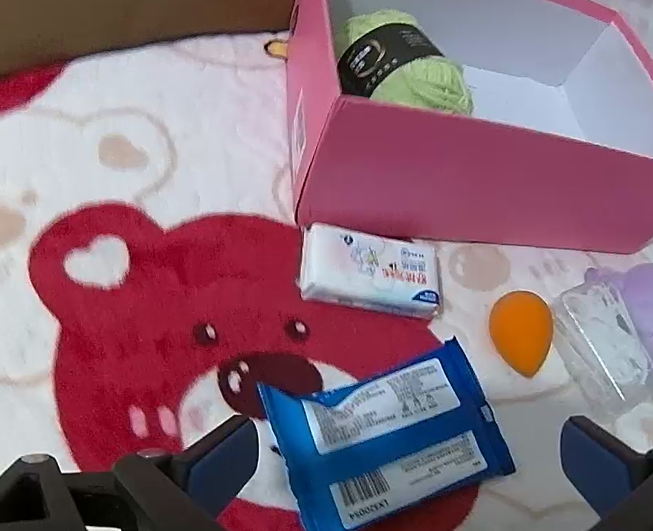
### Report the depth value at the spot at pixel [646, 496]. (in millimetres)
About 69 mm.

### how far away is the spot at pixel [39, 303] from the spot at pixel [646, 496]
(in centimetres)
approx 28.6 cm

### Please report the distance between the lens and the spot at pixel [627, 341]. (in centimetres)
About 31.6 cm from the camera.

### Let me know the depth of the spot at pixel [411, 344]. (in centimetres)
It's roughly 30.6 cm from the lens.

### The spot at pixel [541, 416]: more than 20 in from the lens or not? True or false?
False.

